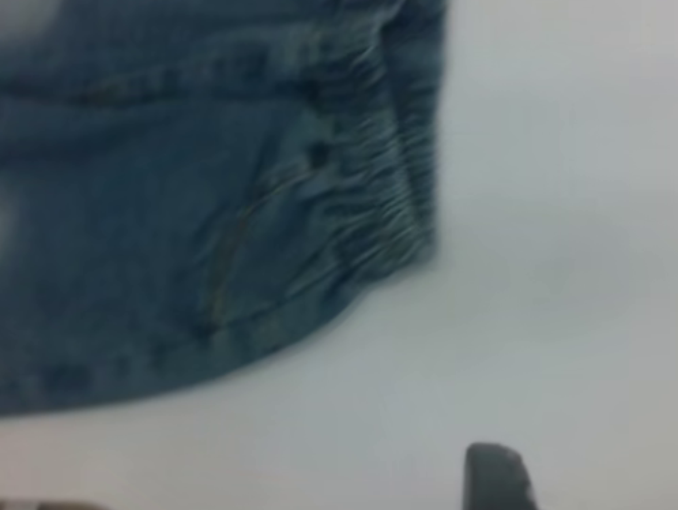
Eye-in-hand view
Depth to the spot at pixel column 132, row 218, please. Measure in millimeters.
498 millimeters
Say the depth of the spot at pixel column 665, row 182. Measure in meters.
0.411 meters
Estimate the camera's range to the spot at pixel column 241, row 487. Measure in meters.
0.425 meters
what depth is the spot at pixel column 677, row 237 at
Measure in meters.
0.401 meters
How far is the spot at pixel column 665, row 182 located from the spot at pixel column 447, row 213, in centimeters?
10.9 centimeters
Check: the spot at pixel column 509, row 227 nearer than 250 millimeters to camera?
no
